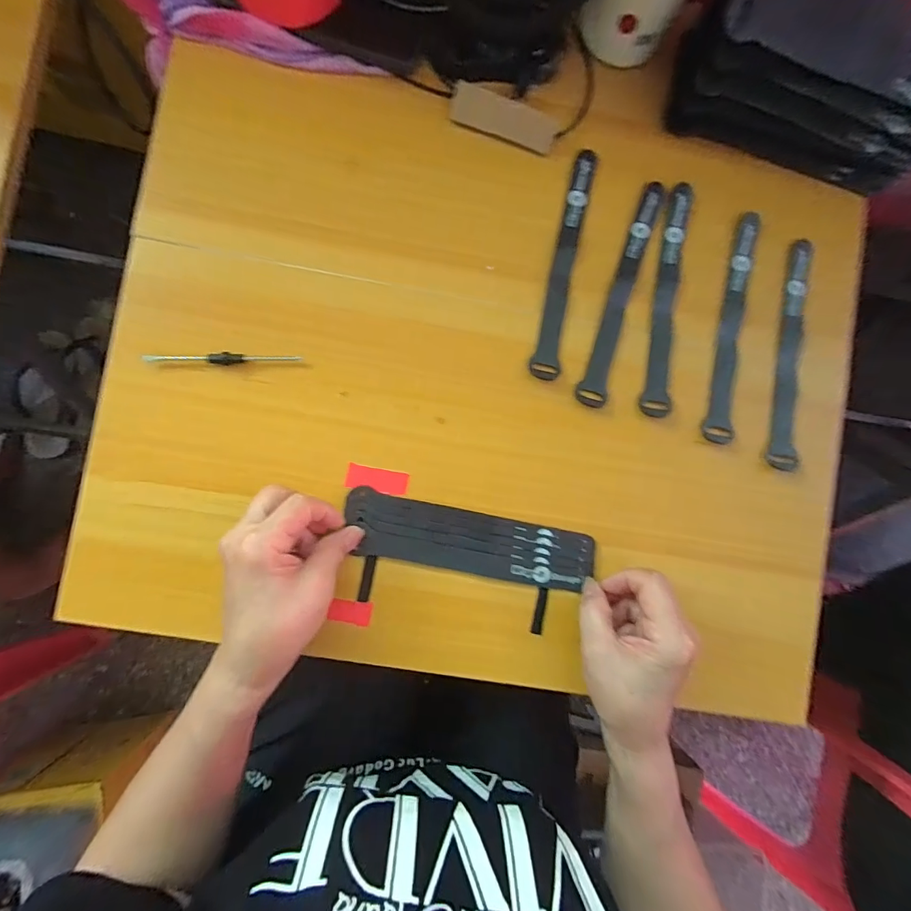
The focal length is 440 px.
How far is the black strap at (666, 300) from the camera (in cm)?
35.6
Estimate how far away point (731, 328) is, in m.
0.349
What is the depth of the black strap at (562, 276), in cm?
35.6
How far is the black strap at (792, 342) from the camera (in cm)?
36.0
